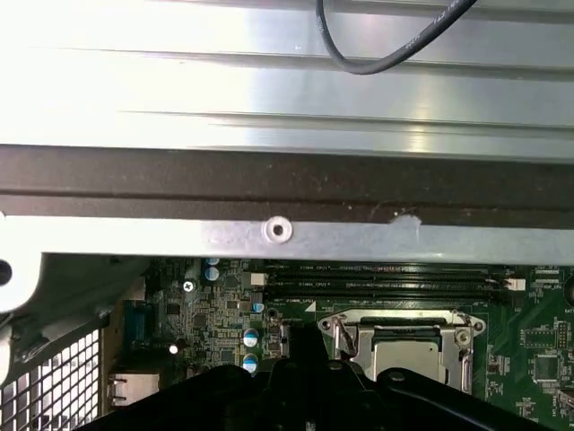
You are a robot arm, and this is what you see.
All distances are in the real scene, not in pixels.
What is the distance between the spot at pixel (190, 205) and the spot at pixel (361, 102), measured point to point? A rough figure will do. I get 21 cm.
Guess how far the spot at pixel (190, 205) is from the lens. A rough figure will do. 6 cm or so.
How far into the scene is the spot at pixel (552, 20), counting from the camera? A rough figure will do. Looks like 24 cm.
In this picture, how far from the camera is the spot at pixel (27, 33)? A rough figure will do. Close to 22 cm.
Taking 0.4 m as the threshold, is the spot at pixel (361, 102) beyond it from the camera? Nope.
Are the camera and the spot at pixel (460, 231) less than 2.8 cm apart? Nope.
